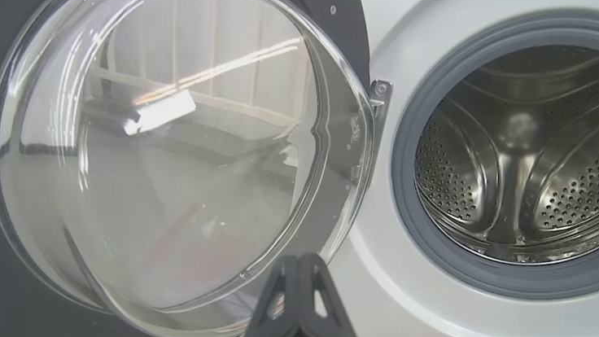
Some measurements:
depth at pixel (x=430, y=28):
49.7 centimeters
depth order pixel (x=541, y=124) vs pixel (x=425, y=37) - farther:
pixel (x=541, y=124)
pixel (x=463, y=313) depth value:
59.0 centimeters
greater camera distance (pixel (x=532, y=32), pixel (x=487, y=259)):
pixel (x=487, y=259)
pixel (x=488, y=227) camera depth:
85.1 centimeters
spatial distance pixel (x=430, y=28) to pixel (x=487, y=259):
33.2 centimeters
